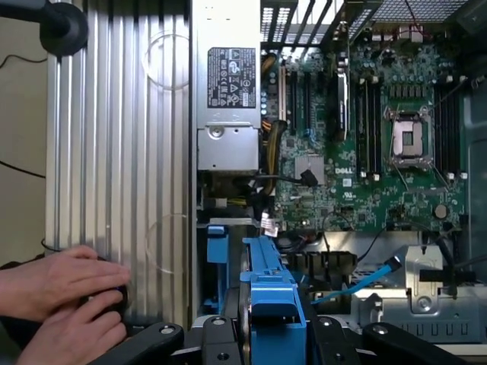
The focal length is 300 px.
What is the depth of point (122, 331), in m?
0.410
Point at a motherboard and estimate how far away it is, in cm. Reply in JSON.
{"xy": [389, 166], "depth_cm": 46.4}
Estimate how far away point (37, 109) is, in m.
1.341
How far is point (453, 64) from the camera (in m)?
0.463
